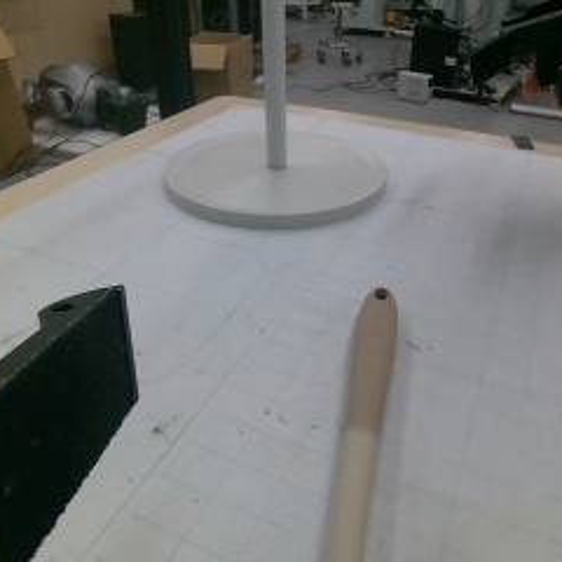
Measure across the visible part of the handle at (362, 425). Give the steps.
Physical size ≈ 1.8 cm
Edges: (344, 423), (383, 429)
Size in the image = √((383 - 344)² + (429 - 423)²) = 39 px
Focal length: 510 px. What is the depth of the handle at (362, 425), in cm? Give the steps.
Distance = focal length · physical size / size in the image = 510 · 1.8 / 39 = 23.5 cm
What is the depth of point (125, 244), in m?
0.379
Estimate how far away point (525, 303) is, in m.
0.334
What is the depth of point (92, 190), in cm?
45.9
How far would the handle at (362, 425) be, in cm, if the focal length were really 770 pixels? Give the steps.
Distance = focal length · physical size / size in the image = 770 · 1.8 / 39 = 35.5 cm
